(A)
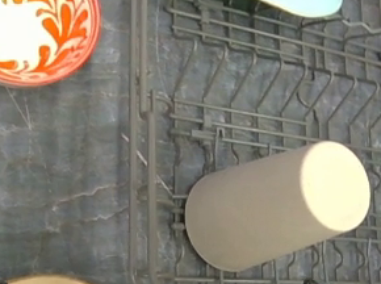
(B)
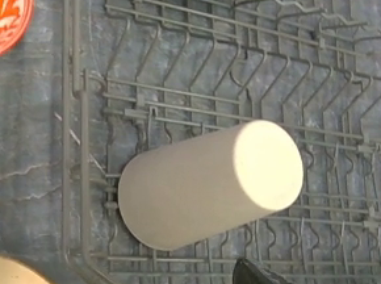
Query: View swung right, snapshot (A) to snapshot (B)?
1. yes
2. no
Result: 1. yes
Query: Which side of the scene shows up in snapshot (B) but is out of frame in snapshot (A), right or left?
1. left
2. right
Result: 2. right
